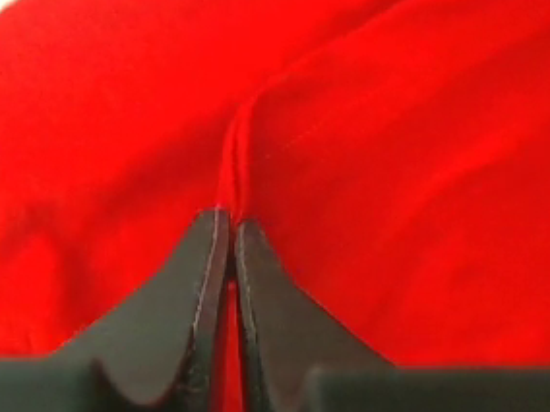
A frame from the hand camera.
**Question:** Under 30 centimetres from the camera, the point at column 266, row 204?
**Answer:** yep

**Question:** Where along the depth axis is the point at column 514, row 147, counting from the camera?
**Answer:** 18.4 centimetres

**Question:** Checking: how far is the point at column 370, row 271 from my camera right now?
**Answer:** 19.3 centimetres

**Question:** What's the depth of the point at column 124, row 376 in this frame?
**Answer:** 7.4 centimetres

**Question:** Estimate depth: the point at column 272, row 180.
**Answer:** 18.4 centimetres

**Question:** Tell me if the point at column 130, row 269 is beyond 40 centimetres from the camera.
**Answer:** nope

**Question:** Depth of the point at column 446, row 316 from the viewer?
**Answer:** 19.6 centimetres

